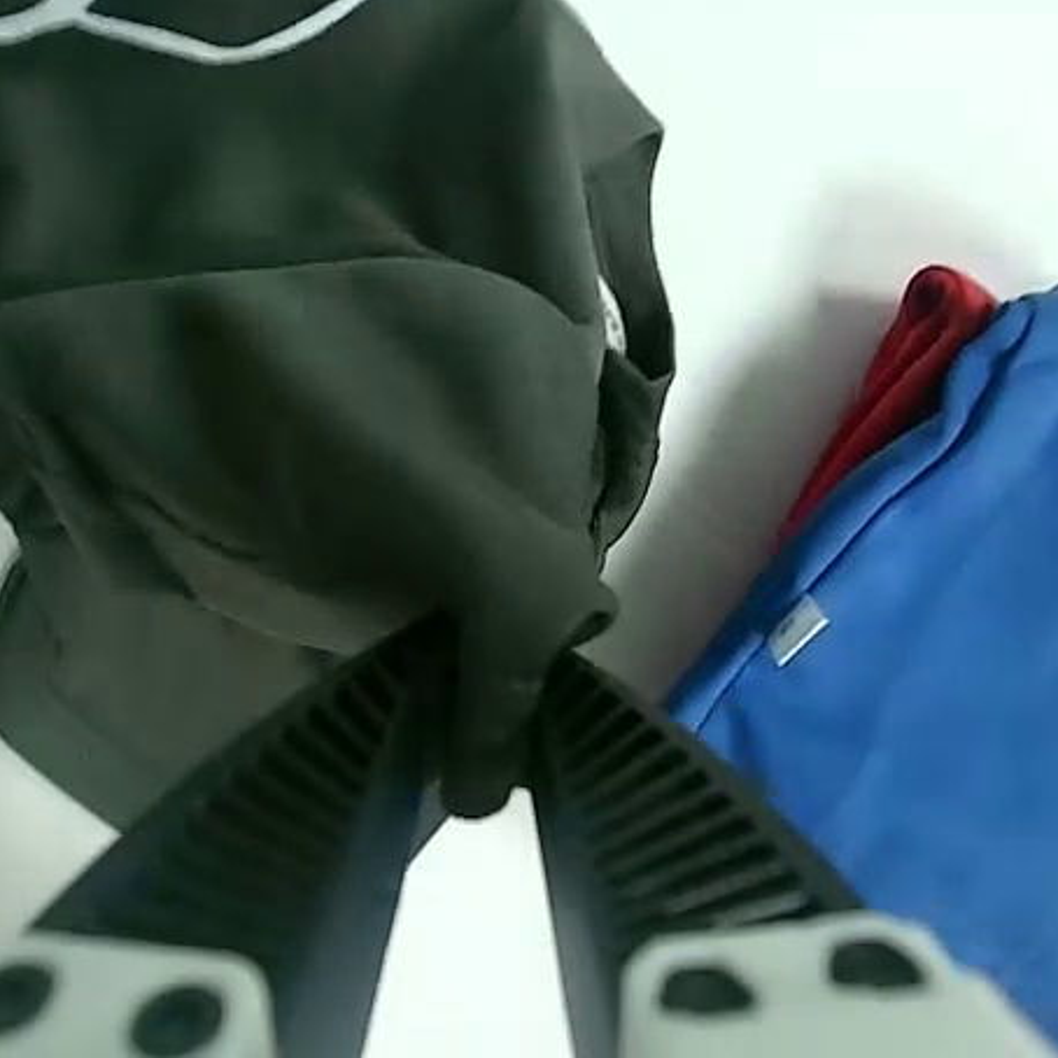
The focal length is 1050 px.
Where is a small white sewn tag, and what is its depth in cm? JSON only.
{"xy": [807, 621], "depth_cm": 21.7}
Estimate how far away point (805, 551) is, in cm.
22.6
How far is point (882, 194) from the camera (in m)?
0.264
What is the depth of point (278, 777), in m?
0.102
